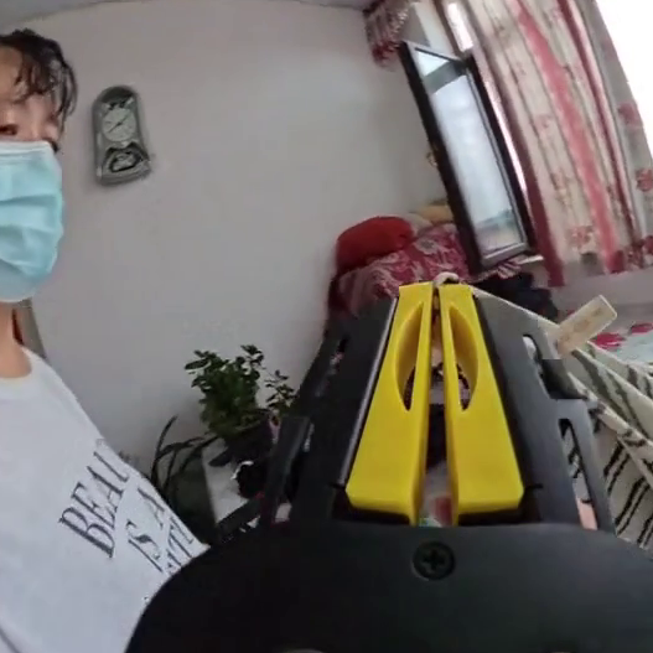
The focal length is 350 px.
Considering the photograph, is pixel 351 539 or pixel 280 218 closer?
pixel 351 539

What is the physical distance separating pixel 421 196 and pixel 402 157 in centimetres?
27.7

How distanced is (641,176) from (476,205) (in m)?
0.867

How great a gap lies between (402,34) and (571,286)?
6.290 feet

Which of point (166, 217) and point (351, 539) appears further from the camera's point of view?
point (166, 217)

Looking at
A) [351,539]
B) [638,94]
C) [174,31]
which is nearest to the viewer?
[351,539]

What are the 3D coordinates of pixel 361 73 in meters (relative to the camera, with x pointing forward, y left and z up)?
(1.897, -0.137, 1.627)

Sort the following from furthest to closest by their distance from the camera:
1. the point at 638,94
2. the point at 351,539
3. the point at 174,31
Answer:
the point at 174,31 > the point at 638,94 > the point at 351,539

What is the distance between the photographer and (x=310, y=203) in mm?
1805

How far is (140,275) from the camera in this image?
1.575 m

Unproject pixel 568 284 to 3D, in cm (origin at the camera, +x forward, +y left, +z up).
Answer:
(144.9, -120.4, 19.9)

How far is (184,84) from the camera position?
1.586m

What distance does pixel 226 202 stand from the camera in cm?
168.4

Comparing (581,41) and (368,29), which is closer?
(581,41)

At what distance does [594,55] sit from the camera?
0.874 meters

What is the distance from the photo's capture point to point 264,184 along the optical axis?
5.693 ft

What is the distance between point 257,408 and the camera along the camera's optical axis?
1335mm

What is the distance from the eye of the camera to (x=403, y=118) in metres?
1.982

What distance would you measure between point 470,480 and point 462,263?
177.7 centimetres

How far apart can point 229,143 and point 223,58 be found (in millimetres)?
570

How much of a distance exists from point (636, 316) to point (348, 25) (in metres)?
2.552

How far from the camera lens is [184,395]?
5.385ft

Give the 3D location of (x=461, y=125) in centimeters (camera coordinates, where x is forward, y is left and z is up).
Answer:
(163.5, -70.8, 113.0)
